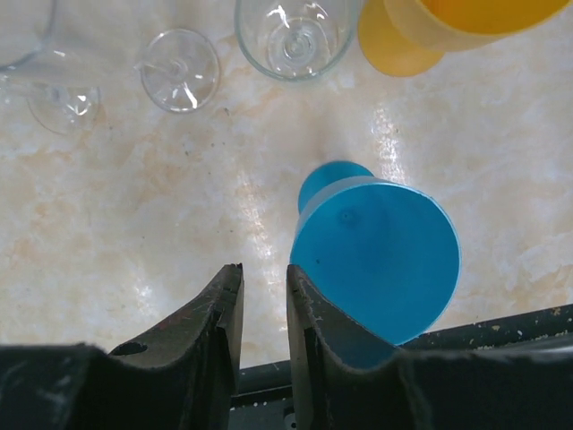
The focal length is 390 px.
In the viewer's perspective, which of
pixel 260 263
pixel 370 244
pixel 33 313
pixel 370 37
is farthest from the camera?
pixel 33 313

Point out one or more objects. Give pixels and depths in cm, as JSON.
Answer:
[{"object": "blue goblet", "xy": [377, 260], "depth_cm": 24.2}]

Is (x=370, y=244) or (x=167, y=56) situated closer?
(x=370, y=244)

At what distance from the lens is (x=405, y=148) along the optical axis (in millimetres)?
334

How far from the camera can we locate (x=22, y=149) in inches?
13.89

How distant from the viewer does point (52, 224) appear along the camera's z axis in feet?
1.208

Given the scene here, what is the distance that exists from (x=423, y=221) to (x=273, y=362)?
0.245 metres

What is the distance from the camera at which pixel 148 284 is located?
0.376m

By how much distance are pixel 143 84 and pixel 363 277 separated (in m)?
0.248

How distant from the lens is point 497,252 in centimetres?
34.9

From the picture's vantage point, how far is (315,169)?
1.122ft

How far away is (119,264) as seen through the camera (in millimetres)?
373

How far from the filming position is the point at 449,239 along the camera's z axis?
18.9 centimetres

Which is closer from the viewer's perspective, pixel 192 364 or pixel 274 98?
pixel 192 364

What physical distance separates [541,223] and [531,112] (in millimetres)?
96

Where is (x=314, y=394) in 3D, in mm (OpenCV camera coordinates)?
(5, 35, 75)

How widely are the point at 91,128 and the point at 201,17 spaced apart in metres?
0.139

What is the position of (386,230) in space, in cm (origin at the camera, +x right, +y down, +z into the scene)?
(6.2, 1.0, 24.4)
